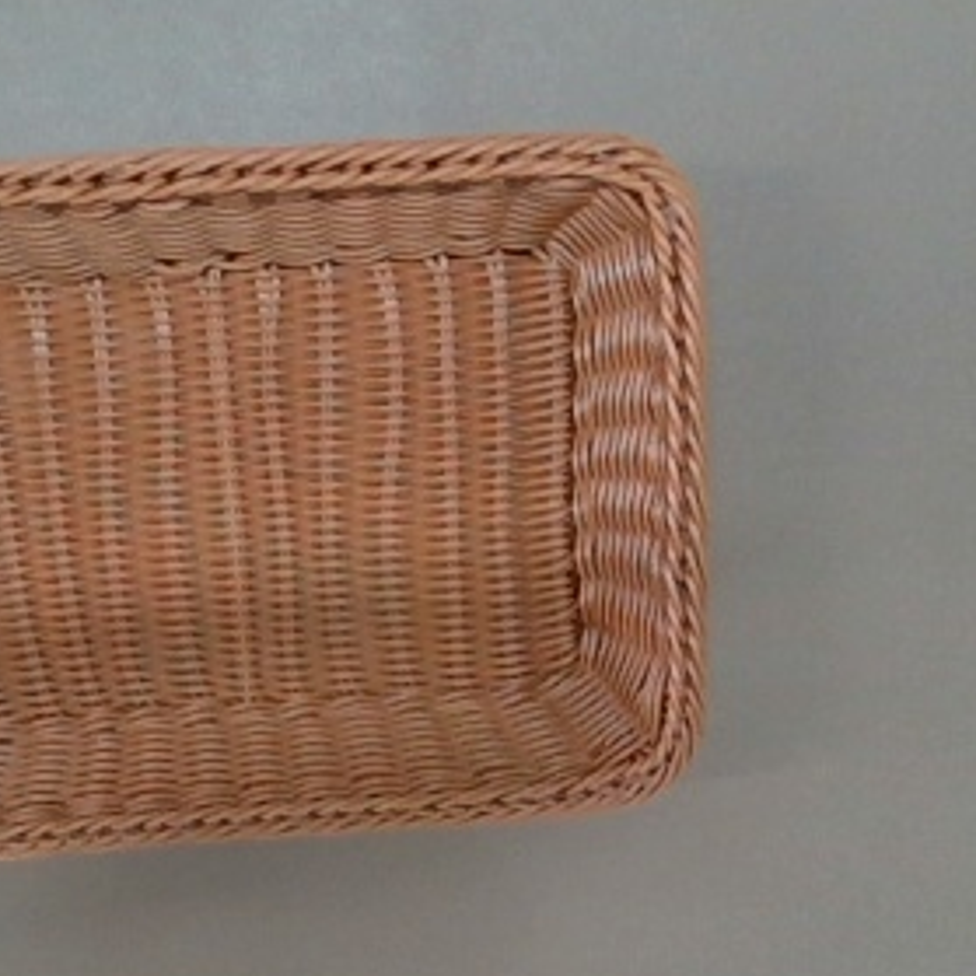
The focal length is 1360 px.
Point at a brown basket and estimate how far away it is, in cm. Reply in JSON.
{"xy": [187, 173], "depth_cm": 44.9}
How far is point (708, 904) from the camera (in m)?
0.600
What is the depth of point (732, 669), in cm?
57.2
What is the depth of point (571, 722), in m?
0.538
